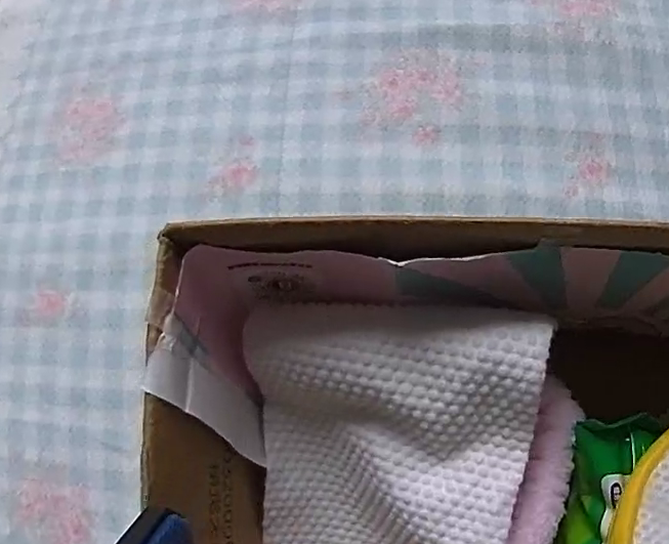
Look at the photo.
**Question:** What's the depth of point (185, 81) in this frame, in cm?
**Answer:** 31.3

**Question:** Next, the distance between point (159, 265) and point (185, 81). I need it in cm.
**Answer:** 17.4

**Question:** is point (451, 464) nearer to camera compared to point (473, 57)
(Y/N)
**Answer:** Y

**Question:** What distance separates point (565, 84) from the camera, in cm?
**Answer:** 28.6

